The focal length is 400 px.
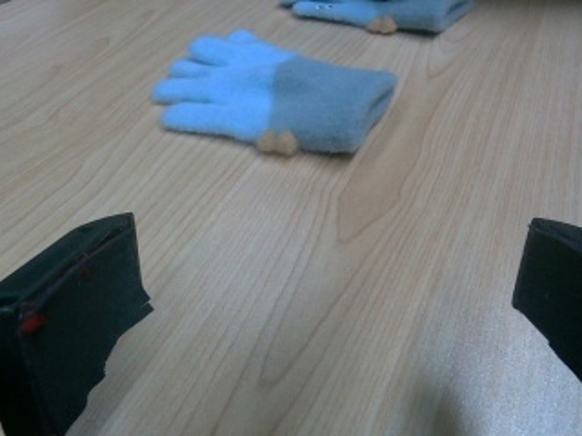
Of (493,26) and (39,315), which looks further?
(493,26)

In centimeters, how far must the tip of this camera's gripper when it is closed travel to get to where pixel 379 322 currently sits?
3.6

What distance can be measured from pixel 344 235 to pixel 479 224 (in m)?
0.052

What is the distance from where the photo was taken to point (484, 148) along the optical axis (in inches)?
7.16

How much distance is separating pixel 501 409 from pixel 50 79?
289mm

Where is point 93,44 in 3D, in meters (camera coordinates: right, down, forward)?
(-0.139, -0.122, 0.276)

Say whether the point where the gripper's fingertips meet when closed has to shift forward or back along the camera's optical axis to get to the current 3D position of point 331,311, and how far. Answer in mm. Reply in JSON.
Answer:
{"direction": "forward", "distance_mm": 18}

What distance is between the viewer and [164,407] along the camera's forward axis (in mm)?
115

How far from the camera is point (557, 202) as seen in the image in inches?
6.21

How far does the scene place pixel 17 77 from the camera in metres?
0.253

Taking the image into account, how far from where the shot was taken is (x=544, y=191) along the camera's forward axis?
0.531ft

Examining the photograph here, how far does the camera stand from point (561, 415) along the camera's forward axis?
0.352ft

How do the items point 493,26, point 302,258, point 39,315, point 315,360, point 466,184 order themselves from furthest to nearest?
point 493,26, point 466,184, point 302,258, point 315,360, point 39,315

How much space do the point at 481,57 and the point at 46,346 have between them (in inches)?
10.19

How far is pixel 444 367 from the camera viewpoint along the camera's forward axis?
118mm

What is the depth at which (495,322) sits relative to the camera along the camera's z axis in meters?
0.126

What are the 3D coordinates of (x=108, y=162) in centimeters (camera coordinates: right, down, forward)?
(-8.8, -2.7, 19.0)

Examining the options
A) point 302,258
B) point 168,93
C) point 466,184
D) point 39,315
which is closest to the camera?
point 39,315

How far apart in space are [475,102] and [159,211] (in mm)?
167

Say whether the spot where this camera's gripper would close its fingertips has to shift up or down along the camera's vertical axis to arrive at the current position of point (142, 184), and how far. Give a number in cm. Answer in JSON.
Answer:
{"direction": "up", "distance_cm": 2.3}

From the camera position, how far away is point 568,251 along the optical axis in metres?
0.074

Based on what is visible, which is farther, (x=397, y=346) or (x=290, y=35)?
(x=290, y=35)

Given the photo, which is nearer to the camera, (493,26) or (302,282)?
(302,282)

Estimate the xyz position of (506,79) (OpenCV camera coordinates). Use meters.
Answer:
(0.120, -0.077, 0.218)

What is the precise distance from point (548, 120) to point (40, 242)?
9.33 inches

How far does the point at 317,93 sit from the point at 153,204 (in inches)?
3.59

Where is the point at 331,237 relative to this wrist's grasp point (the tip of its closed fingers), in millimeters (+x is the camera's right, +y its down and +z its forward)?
(6, 0, 39)
